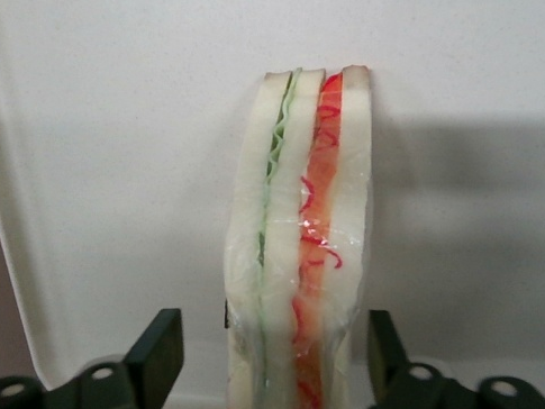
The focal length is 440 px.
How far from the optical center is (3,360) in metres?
0.292

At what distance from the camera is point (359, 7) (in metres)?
0.177

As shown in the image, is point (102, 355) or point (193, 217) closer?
point (193, 217)

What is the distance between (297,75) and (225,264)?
91 millimetres

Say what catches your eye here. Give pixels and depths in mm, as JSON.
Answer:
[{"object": "tray", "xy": [116, 79], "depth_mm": 211}, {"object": "sandwich", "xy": [301, 226], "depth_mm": 134}]

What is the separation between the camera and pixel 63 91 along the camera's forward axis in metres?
0.219

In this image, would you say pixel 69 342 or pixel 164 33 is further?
pixel 69 342

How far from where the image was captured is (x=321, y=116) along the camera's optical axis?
157mm

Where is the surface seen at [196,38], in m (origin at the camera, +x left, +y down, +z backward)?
(0.034, -0.075, -0.197)

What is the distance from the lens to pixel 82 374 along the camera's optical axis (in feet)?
0.385

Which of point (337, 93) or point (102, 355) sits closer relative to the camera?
point (337, 93)

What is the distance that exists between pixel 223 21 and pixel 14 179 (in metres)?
0.143

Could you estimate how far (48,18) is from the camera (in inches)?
8.21

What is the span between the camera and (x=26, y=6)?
8.22 inches

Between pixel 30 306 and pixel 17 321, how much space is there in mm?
22

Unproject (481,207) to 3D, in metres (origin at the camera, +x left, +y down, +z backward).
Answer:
(-0.097, 0.001, -0.194)

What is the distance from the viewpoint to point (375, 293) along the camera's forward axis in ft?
0.721

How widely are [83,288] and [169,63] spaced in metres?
0.138
